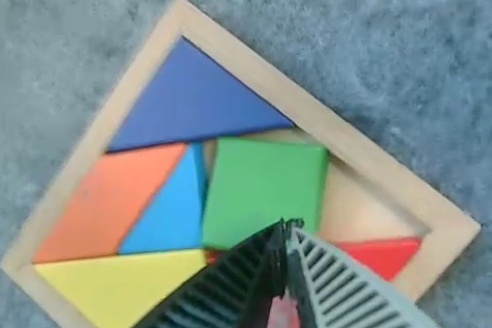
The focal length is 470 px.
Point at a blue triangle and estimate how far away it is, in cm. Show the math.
Pixel: (167, 226)
Endpoints: (154, 195), (201, 226)
Span in the image = √((201 - 154)² + (226 - 195)²) = 56 px
True span ≈ 1.9 cm
Depth = focal length × true span / span in the image = 470 × 1.9 / 56 = 15.9 cm
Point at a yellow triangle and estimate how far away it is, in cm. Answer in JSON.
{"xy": [114, 290], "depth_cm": 16.3}
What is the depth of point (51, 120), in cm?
17.8
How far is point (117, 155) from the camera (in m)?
0.160
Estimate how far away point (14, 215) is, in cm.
18.5
